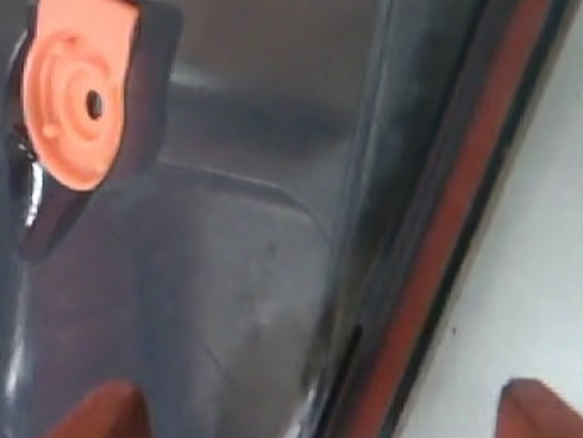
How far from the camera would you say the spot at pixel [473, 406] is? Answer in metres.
0.195 m

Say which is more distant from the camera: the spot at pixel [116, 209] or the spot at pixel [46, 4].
the spot at pixel [116, 209]

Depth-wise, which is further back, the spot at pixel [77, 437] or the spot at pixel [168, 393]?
the spot at pixel [168, 393]

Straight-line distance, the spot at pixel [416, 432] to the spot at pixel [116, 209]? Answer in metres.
0.107 m

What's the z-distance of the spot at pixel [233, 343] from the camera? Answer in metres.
0.226 m

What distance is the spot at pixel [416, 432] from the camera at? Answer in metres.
0.203 m

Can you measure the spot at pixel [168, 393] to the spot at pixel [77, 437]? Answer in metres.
0.142 m

